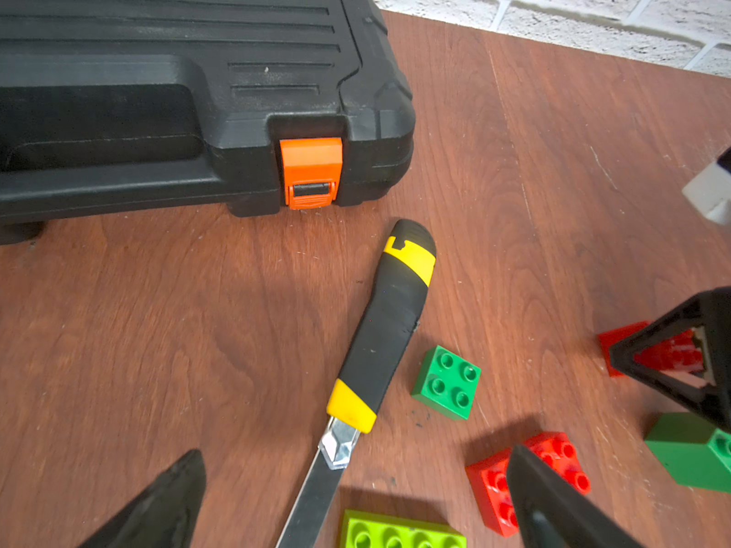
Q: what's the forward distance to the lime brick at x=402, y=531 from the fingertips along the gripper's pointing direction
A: about 0.024m
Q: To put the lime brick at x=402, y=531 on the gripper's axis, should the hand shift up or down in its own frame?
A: down
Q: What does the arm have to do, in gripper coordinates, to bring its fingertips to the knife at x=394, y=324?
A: 0.022m right, 0.025m down, 0.104m forward
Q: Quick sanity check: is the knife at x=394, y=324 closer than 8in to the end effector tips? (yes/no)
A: yes
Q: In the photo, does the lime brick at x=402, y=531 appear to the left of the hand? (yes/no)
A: no
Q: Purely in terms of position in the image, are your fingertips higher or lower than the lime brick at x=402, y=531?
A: higher
